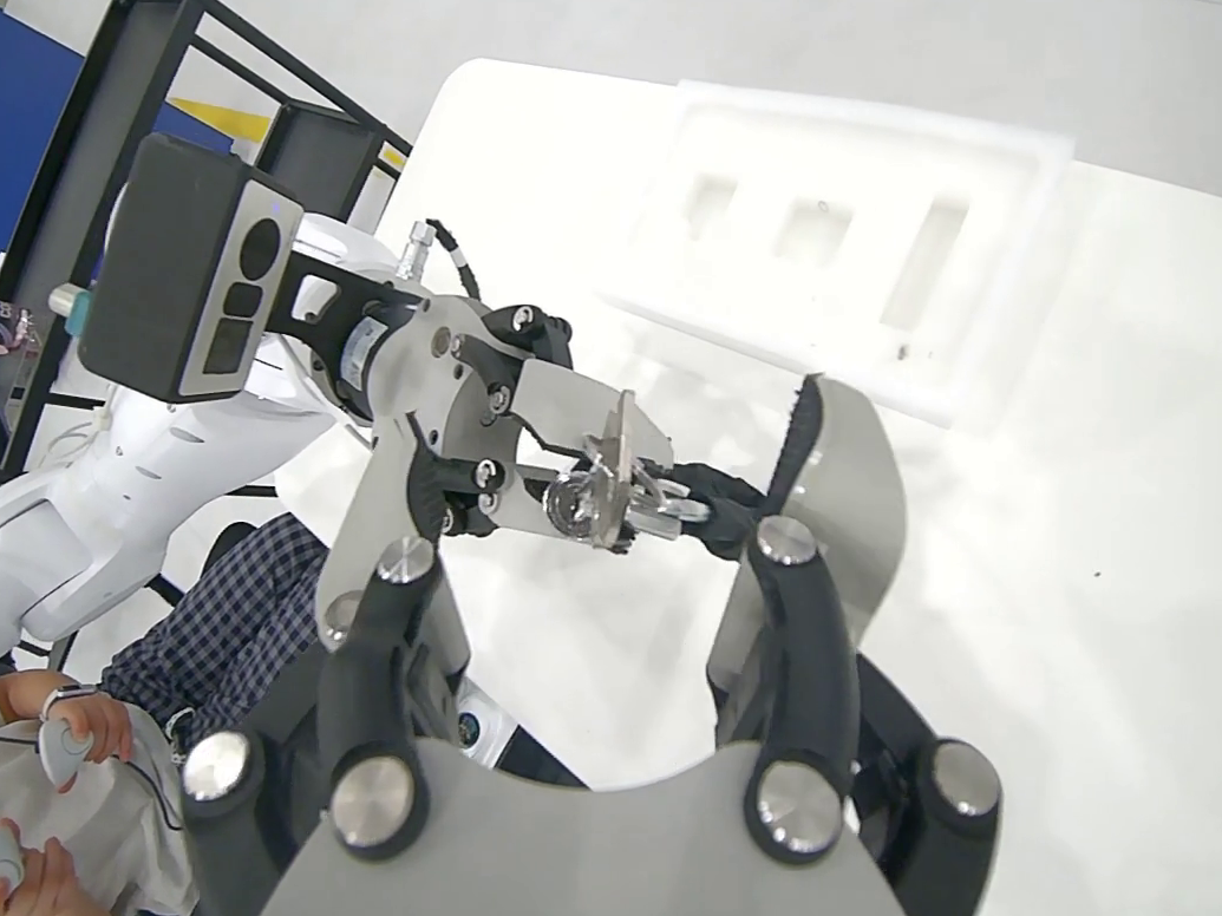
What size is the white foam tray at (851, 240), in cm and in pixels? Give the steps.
Physical size ≈ 29.5 cm
Edge pixels: (663, 157), (1014, 286)
Apparent size = √((1014 - 663)² + (286 - 157)²) = 374 px
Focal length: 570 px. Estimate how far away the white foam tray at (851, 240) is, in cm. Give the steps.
Depth = focal length · physical size / apparent size = 570 · 29.5 / 374 = 45.0 cm
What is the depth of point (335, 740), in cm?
6.4
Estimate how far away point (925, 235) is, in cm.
39.1
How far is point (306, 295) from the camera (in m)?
0.229
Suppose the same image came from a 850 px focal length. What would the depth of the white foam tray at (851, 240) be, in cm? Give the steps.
Depth = focal length · physical size / apparent size = 850 · 29.5 / 374 = 67.0 cm
